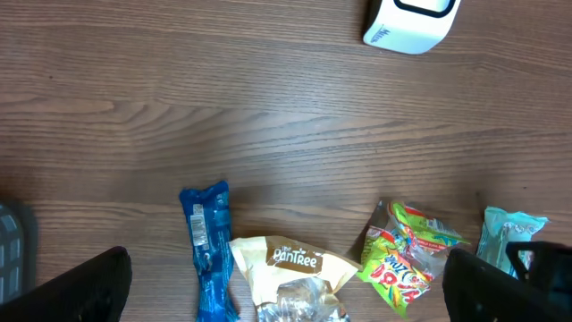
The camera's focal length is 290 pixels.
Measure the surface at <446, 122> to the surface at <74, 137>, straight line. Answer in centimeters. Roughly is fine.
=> 49
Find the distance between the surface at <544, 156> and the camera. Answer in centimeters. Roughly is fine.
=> 43
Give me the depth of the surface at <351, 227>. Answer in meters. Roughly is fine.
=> 0.40
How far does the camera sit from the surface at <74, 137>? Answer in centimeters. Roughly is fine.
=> 35
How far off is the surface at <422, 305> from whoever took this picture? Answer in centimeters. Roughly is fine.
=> 42
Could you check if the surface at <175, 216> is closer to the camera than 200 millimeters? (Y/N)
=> N.
